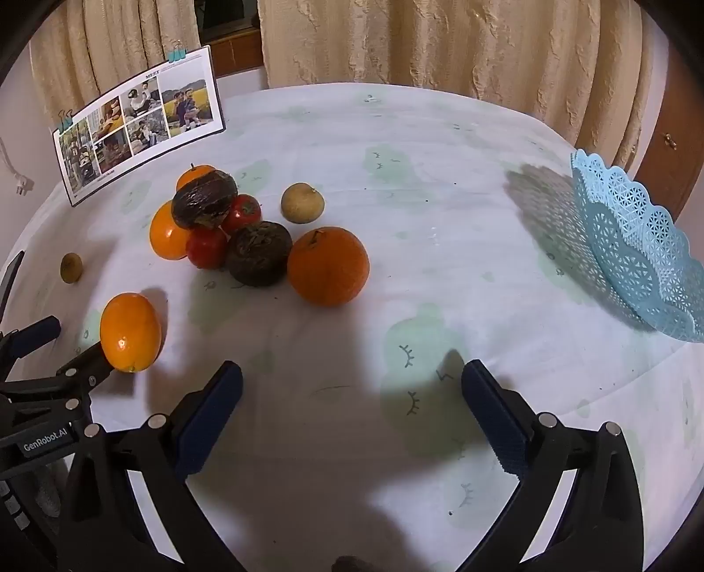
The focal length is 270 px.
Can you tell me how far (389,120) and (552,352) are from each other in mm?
311

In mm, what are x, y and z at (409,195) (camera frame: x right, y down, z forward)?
(46, -69, 191)

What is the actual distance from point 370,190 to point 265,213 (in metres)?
0.08

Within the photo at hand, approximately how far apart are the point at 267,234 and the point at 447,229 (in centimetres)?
11.3

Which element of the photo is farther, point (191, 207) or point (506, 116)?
point (506, 116)

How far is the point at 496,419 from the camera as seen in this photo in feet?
0.24

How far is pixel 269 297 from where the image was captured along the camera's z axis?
0.14 metres

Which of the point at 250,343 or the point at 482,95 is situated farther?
the point at 482,95

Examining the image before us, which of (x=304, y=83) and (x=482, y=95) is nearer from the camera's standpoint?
(x=482, y=95)

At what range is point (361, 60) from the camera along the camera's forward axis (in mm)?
424

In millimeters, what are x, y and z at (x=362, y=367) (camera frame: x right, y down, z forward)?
(6, 35, 116)

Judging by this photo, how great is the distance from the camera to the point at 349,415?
10.4 centimetres

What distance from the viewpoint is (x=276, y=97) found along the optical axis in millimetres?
344

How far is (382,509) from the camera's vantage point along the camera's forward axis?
0.259ft

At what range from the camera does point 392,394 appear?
0.356ft

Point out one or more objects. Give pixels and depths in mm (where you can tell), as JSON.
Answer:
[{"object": "pale round fruit", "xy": [302, 203], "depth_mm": 160}, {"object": "wooden door", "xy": [678, 145]}, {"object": "blue lace basket", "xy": [638, 247]}]

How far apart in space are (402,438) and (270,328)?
0.262 ft

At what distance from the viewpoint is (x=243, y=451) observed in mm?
94
